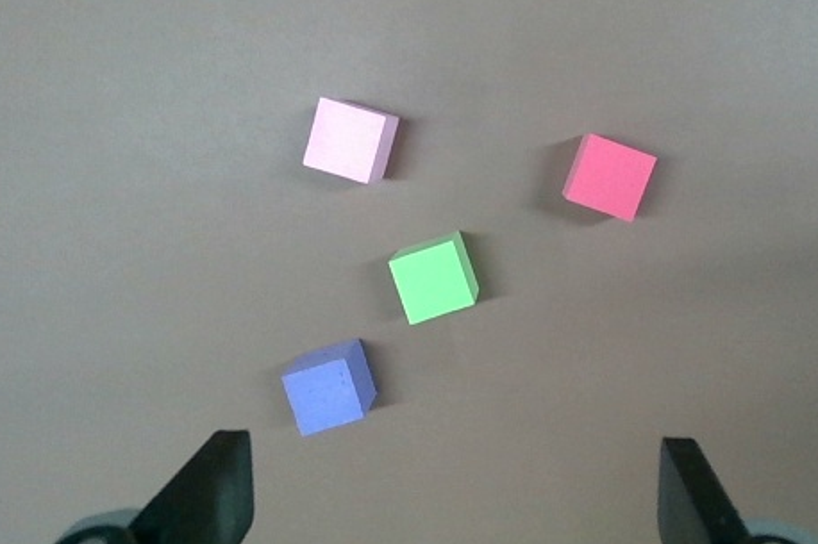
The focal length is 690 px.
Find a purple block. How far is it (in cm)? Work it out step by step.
Pixel: (329, 389)
Endpoints: (288, 401), (373, 374)
Size in the image = √((373 − 288)² + (401 − 374)²) = 89 px
True size ≈ 8.1 cm
Depth = focal length × true size / size in the image = 690 × 8.1 / 89 = 62.8 cm
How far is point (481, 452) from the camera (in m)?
0.686
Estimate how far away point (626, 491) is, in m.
0.688
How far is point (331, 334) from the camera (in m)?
0.674
